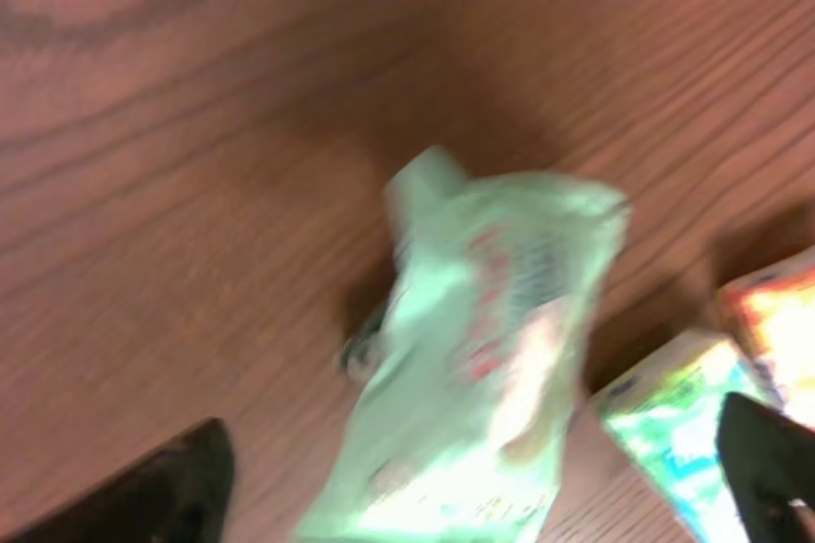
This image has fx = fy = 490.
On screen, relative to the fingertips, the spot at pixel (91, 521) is lower.
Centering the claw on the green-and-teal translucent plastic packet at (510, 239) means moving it 1.5 cm right and 1.9 cm up.
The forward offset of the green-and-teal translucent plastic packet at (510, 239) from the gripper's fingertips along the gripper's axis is 6.5 cm.
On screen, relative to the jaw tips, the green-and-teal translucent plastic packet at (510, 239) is higher.
